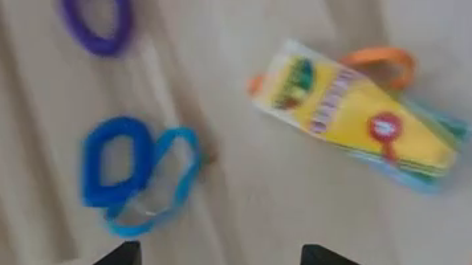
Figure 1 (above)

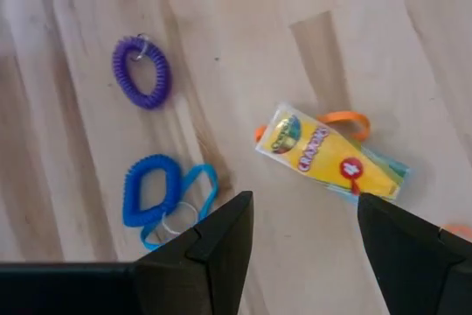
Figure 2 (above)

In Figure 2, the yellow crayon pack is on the right.
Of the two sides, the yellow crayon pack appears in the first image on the right.
